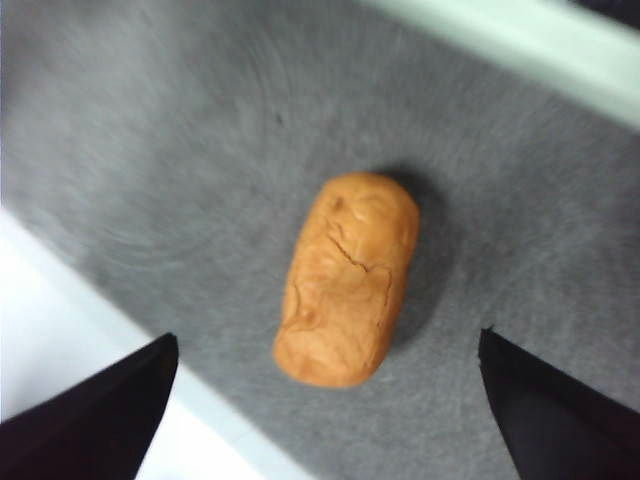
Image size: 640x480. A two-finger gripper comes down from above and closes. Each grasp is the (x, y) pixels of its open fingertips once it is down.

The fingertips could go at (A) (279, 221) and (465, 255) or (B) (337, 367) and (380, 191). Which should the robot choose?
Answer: A

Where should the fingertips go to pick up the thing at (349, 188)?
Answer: [[289, 260], [435, 297]]

